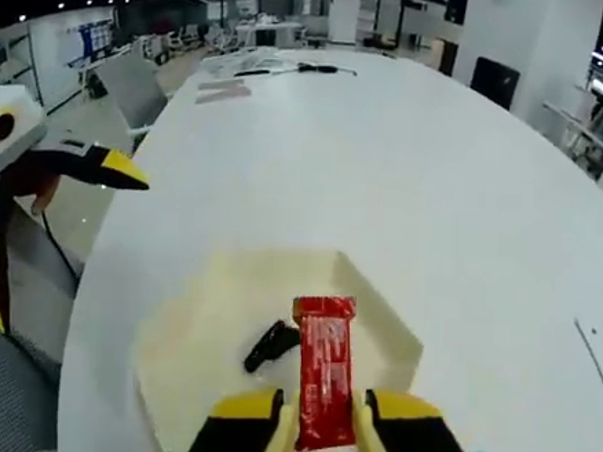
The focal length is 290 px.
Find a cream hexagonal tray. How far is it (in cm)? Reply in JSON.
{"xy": [203, 339], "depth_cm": 22.0}
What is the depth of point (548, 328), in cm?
25.4
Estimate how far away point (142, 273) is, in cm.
26.3
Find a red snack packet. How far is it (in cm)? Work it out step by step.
Location: (322, 365)
Edge pixels: (300, 372), (351, 372)
Size in pixels = 351 − 300 = 51 px
Actual size ≈ 2.6 cm
Depth = focal length × actual size / size in pixels = 290 × 2.6 / 51 = 14.8 cm
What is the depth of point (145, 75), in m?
1.047
